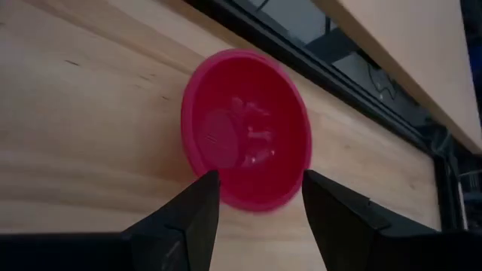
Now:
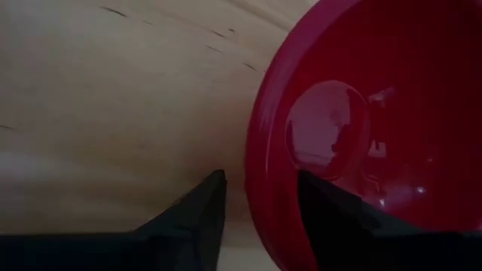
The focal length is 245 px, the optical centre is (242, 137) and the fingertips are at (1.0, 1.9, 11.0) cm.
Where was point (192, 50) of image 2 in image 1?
[125, 88]
